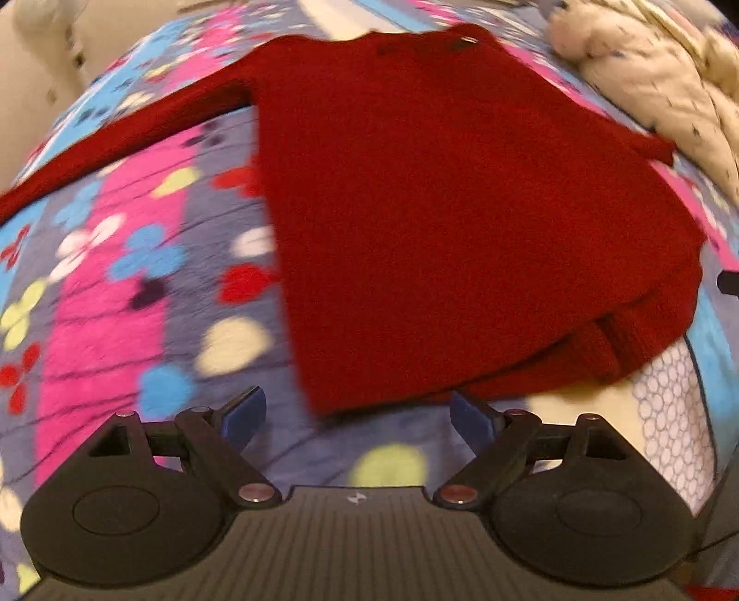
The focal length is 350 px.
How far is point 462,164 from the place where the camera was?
0.218 metres

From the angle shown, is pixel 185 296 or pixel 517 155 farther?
pixel 517 155

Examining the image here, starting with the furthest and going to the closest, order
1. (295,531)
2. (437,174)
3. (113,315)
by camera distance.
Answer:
(437,174) > (113,315) > (295,531)

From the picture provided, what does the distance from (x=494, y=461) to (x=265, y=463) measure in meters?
0.099

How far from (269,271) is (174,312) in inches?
2.30

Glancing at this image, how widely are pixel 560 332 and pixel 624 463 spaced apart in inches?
4.22

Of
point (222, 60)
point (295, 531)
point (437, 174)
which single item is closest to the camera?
point (295, 531)

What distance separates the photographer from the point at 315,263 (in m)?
0.178

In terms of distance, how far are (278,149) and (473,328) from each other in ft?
0.609

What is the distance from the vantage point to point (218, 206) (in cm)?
21.3

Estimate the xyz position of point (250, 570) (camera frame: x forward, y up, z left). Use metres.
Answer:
(0.039, -0.040, 0.017)

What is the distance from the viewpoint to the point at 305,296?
0.169 m

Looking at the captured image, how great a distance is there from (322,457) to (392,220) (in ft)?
0.428

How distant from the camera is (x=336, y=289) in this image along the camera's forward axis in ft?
0.556

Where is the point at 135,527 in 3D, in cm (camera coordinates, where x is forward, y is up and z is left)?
(4.2, -3.8, 3.9)

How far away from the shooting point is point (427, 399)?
148 millimetres

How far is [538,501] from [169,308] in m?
0.186

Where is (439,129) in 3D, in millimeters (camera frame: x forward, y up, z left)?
(244, 145, -64)

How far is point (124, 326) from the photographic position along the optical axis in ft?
0.531

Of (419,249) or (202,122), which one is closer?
(419,249)

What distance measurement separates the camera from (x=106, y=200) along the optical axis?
223mm

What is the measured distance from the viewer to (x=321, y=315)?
16.3 centimetres

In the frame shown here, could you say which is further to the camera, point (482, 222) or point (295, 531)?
point (482, 222)
